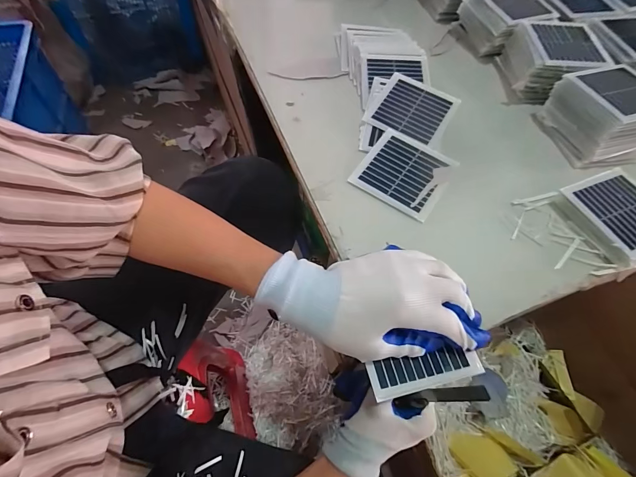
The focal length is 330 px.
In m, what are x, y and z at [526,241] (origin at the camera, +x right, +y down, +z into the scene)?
(0.220, 0.003, 0.346)

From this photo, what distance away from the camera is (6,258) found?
0.227 metres

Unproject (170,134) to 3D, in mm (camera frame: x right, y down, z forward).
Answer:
(-660, -467, 1468)

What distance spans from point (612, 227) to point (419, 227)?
195 millimetres

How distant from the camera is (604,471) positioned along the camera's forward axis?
0.631 m

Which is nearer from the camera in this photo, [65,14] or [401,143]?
[401,143]

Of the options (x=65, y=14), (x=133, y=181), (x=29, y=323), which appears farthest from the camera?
(x=65, y=14)

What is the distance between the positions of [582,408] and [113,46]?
2.217m

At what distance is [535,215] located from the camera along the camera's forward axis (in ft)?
1.196

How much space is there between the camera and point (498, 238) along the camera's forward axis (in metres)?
0.346

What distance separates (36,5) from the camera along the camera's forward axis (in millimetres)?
1065

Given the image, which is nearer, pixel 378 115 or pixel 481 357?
pixel 378 115

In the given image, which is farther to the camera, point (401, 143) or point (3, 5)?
point (3, 5)

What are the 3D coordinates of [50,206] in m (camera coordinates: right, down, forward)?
(-0.175, -0.021, 0.215)

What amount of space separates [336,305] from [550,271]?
0.233 meters

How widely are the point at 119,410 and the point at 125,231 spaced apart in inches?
5.85

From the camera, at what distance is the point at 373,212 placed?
353mm

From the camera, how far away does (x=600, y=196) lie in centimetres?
35.8

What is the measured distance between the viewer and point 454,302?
25.1 centimetres

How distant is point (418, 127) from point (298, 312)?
0.936 ft

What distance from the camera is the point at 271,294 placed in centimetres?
25.5

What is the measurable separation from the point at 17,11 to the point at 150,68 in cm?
64.1

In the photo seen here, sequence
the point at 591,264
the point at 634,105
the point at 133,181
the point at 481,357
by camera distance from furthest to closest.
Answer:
the point at 481,357 > the point at 634,105 > the point at 591,264 > the point at 133,181
